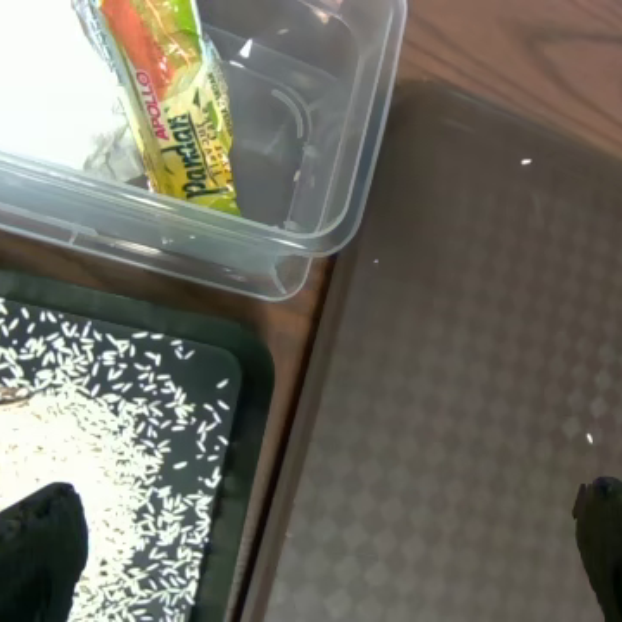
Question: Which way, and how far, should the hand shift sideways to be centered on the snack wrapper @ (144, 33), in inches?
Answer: left 3.3

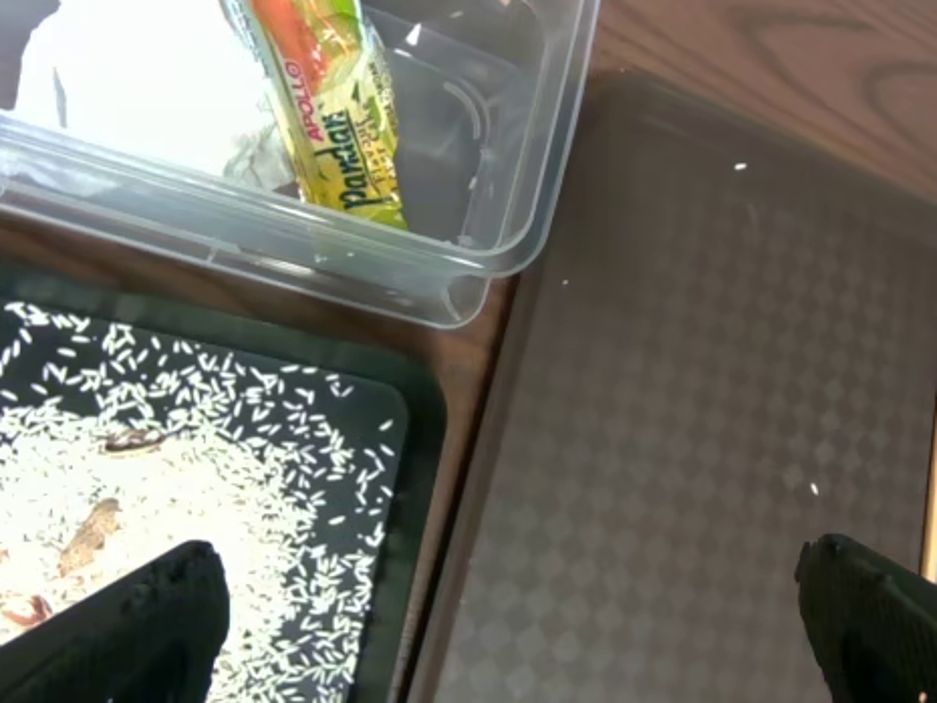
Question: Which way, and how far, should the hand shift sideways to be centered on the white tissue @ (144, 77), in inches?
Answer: left 6.0

